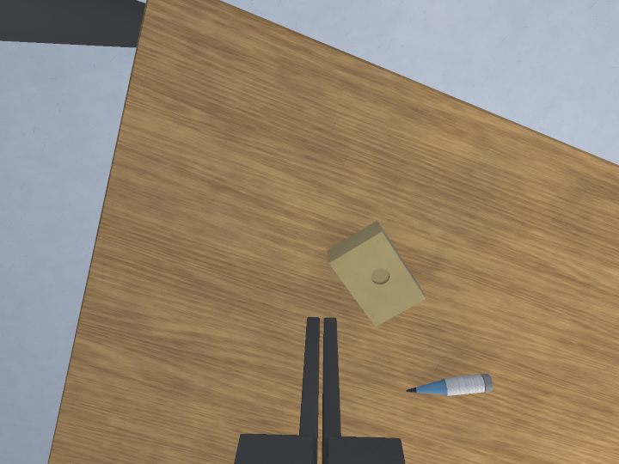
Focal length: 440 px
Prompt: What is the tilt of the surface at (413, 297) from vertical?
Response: around 90°

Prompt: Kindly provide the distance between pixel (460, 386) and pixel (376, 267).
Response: around 6.8 inches

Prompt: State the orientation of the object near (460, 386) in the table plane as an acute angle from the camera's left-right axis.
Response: around 7°

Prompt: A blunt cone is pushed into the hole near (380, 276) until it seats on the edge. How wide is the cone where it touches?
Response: around 0.7 inches

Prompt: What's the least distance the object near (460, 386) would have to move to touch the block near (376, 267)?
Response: around 4.0 inches

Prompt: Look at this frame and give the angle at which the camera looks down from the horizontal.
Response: around 68°

